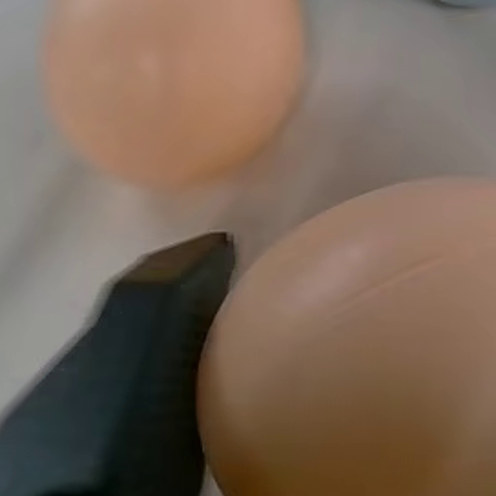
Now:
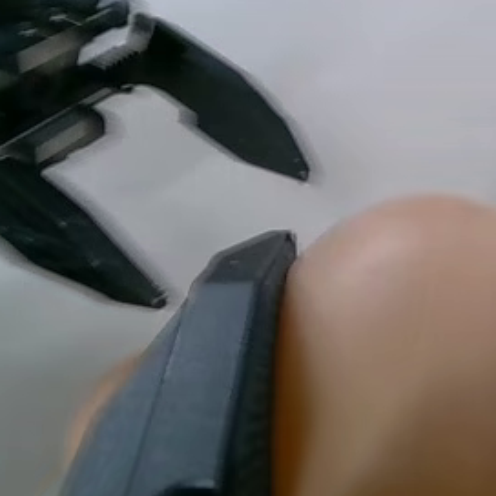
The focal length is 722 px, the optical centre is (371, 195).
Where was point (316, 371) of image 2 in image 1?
moved
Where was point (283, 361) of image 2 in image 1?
on the gripper
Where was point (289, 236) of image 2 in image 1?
on the gripper
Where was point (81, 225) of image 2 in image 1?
out of view
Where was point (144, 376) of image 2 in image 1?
on the gripper
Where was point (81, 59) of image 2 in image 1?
out of view
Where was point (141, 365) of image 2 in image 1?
on the gripper
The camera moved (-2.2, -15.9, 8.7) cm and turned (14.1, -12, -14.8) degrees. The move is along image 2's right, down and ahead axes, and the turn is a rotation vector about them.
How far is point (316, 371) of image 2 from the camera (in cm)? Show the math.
Same point in image 1: it moved, so can't triangulate
Depth by eye ≈ 7.6 cm
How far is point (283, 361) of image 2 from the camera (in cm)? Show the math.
Same point in image 1: it moves with the camera, so can't triangulate
Depth by eye ≈ 7.9 cm
